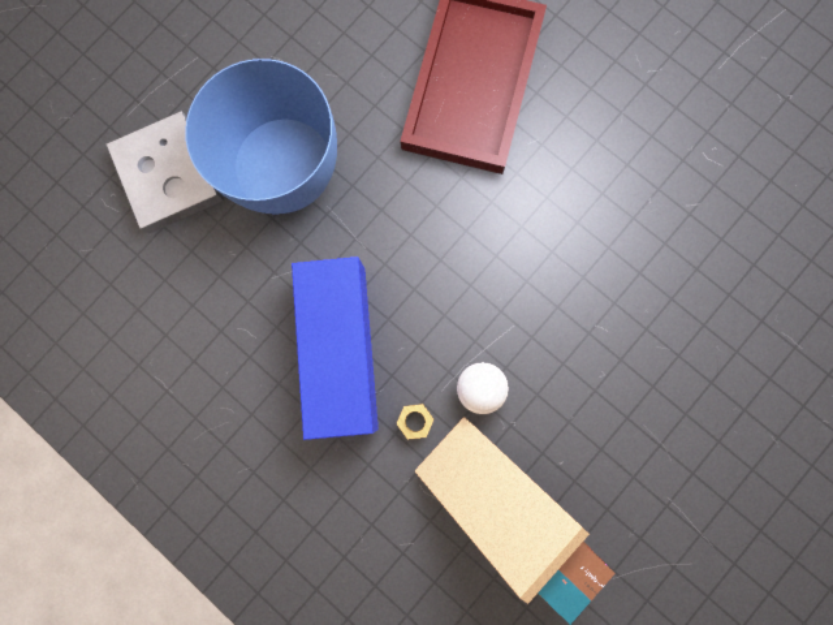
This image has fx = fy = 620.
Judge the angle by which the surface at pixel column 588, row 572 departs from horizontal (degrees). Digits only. 0
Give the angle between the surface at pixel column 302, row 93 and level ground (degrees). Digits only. 82
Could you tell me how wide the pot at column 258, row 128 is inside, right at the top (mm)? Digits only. 107
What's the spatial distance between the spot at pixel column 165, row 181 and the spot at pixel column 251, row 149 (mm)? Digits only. 76
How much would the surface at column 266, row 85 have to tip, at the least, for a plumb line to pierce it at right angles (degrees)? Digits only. 83
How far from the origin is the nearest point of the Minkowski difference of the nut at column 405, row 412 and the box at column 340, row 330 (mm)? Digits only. 16
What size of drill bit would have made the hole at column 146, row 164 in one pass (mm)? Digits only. 15
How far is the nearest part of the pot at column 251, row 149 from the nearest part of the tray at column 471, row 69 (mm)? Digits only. 53
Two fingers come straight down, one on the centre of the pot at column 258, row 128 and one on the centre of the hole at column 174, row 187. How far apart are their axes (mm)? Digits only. 91
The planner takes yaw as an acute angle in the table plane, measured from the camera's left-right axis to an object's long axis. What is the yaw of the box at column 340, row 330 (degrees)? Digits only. 85
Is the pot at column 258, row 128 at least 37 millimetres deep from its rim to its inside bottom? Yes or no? yes
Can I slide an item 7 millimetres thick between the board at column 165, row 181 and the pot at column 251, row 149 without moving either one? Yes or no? yes
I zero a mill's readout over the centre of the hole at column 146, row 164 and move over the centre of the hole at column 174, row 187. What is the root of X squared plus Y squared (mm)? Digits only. 32
